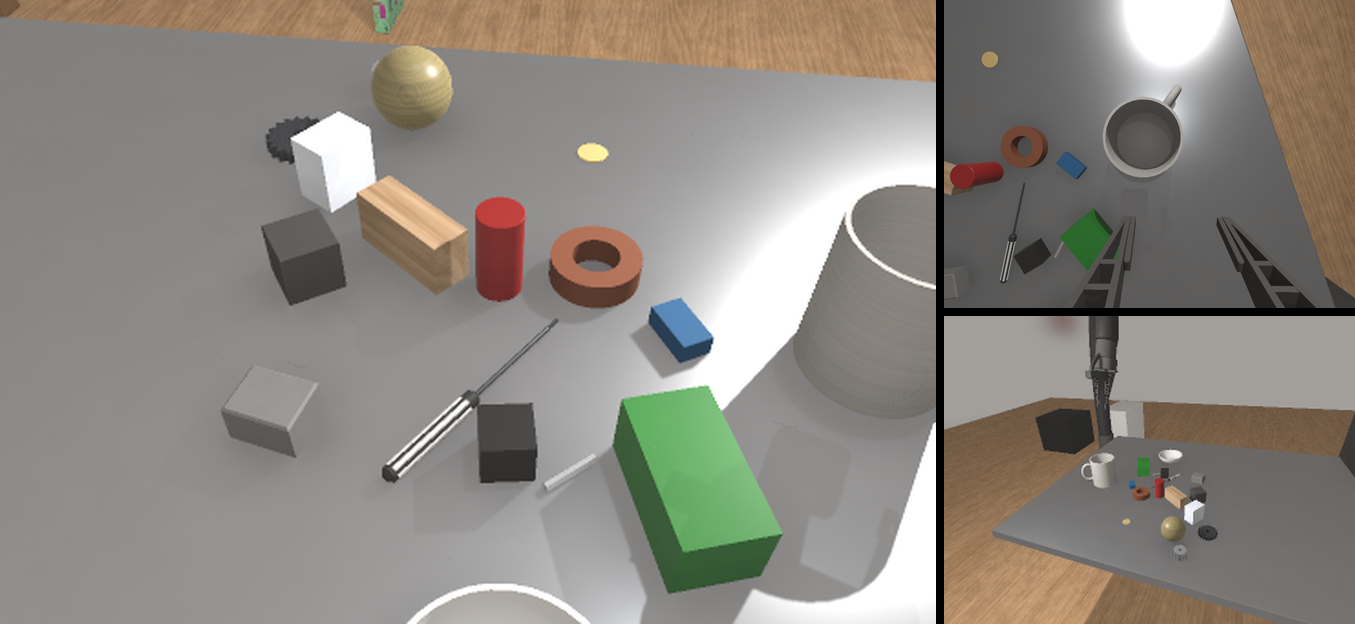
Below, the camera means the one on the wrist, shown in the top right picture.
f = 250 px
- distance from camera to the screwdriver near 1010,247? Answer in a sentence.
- Along the camera's viewing axis, the screwdriver near 1010,247 is 0.368m out.
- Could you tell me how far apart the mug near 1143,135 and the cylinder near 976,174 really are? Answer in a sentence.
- The actual distance between the mug near 1143,135 and the cylinder near 976,174 is close to 0.228m.
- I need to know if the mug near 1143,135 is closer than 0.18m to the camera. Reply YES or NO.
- NO
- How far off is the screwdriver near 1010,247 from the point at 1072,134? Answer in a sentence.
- Measured in 3D, the distance from the point at 1072,134 to the screwdriver near 1010,247 is 0.191m.
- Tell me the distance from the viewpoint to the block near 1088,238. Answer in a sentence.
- The block near 1088,238 has a depth from the camera of 0.336m.
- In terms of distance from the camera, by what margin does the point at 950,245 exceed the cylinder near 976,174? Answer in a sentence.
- Along the optical axis, the point at 950,245 is offset behind the cylinder near 976,174 by 0.062m.
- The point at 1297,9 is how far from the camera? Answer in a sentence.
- The point at 1297,9 sits 1.086m from the camera.
